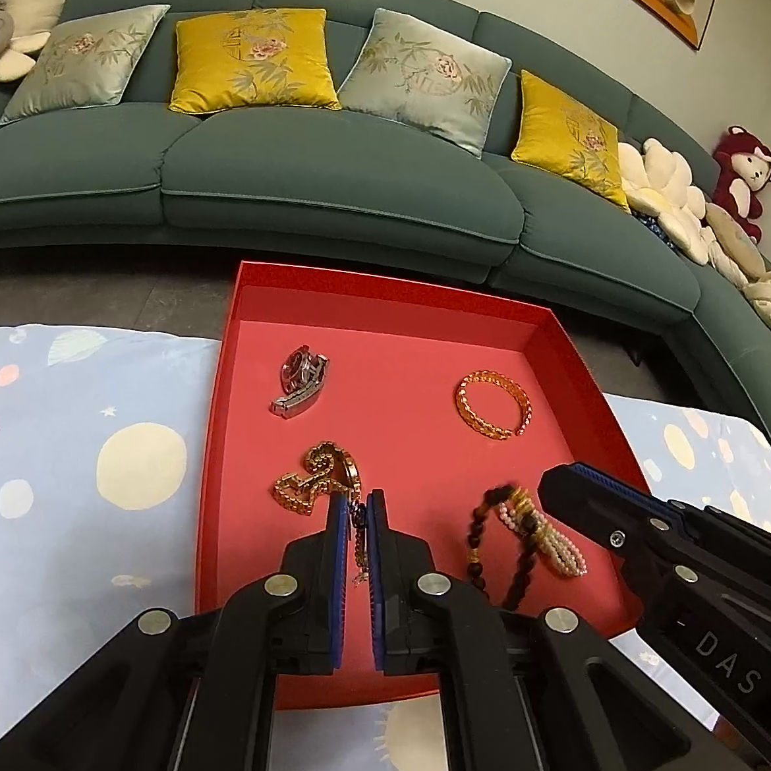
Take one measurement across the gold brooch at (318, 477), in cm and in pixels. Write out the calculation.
Actual span ≈ 4.4 cm
Edge pixels: (272, 493), (355, 465)
Apparent span = √((355 - 272)² + (493 - 465)²) = 88 px
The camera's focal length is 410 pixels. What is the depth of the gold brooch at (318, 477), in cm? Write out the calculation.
Depth = focal length · actual span / apparent span = 410 · 4.4 / 88 = 20.5 cm
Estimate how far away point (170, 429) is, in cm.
20.9
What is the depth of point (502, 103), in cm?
92.5
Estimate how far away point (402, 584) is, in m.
0.081
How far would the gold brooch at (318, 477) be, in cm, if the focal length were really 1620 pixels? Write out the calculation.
Depth = focal length · actual span / apparent span = 1620 · 4.4 / 88 = 81.0 cm
